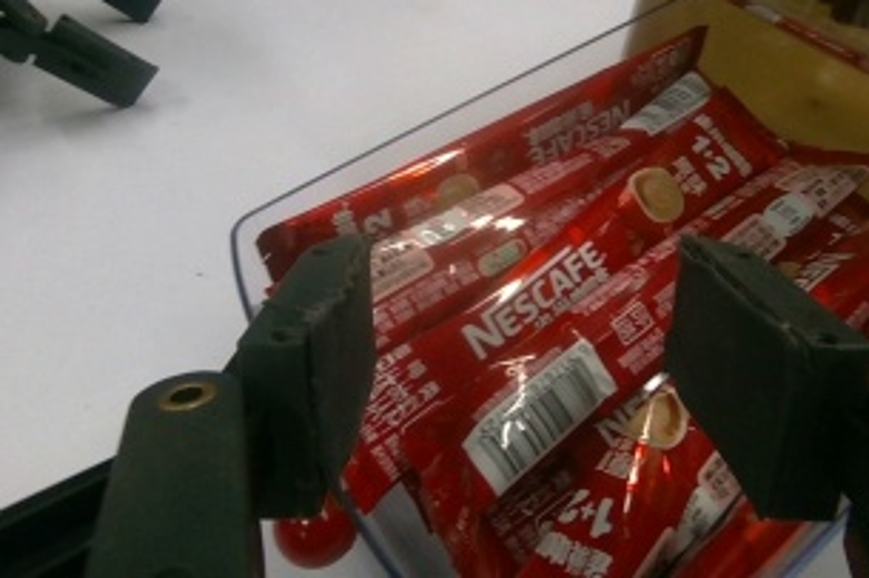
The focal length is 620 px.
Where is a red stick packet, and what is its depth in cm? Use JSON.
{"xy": [574, 115], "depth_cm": 17.5}
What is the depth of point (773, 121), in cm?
18.5
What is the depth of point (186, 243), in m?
0.216
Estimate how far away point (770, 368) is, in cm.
7.1
